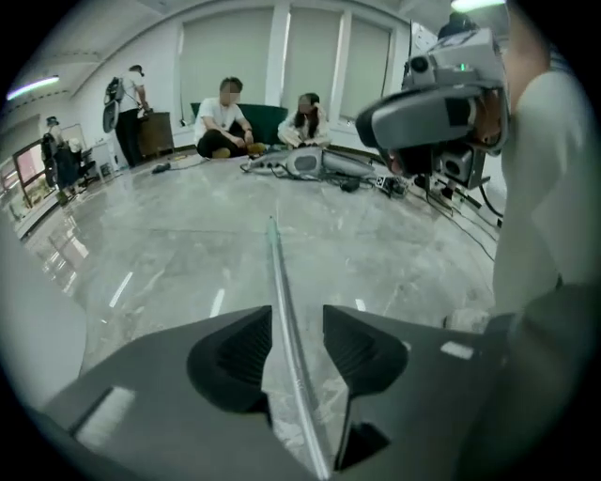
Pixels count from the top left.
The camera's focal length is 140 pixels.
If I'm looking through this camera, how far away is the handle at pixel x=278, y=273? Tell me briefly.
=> Its depth is about 26.0 cm.
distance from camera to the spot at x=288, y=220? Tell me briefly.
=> The depth is 40.6 cm.
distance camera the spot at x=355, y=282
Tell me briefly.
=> The camera is 26.4 cm from the spot at x=355, y=282.
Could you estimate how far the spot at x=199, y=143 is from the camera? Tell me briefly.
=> Somewhere near 96.3 cm.
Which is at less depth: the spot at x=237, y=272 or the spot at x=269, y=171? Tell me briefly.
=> The spot at x=237, y=272 sits closer.
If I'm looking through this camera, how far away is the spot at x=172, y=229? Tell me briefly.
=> The depth is 32.9 cm.
